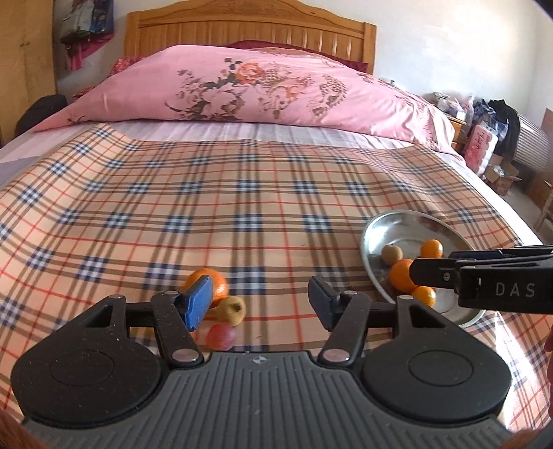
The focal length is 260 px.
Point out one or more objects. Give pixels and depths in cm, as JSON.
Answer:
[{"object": "plate", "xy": [397, 227], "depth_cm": 35.1}, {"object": "yellowish fruit", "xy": [233, 309], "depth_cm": 22.8}, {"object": "pink fruit", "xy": [221, 337], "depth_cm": 20.6}]

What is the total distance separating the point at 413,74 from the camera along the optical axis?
1.693 metres

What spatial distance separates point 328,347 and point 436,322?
0.137 ft

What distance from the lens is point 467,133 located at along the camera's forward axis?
5.805 feet

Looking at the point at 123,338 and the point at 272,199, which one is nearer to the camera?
the point at 123,338

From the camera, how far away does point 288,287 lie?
0.909 ft

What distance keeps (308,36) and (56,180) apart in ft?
6.178

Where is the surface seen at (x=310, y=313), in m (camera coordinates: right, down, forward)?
(0.049, 0.097, 0.249)

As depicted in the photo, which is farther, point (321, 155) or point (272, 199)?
point (321, 155)

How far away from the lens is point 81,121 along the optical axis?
69.9 centimetres

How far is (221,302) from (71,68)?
248.7 cm

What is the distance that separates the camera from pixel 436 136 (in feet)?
2.826

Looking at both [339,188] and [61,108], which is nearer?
[339,188]

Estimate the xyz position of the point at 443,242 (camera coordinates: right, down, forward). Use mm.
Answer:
(284, 39, 331)

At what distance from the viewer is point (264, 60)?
0.782 meters

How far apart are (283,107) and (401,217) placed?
53.1cm

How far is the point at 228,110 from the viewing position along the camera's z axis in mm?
718

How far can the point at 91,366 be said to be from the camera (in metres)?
0.047
